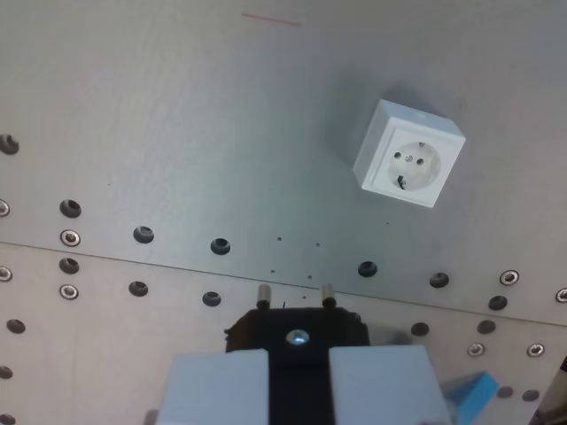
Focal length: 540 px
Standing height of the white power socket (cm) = 5.3
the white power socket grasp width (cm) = 7.1
